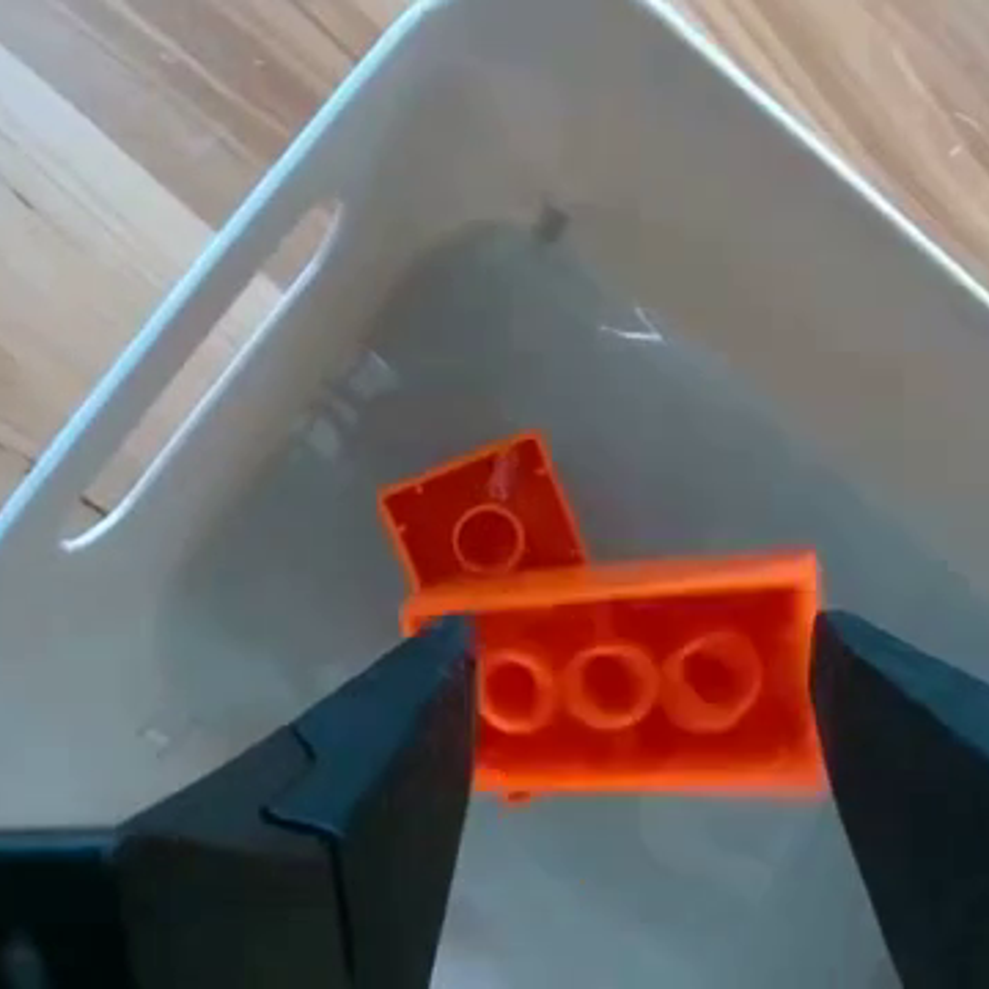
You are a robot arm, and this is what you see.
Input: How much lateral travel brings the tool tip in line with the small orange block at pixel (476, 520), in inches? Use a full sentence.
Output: Lining my fingers up with the small orange block at pixel (476, 520) takes a sideways move of 1.1in left.
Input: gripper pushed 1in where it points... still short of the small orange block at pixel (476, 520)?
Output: Yes
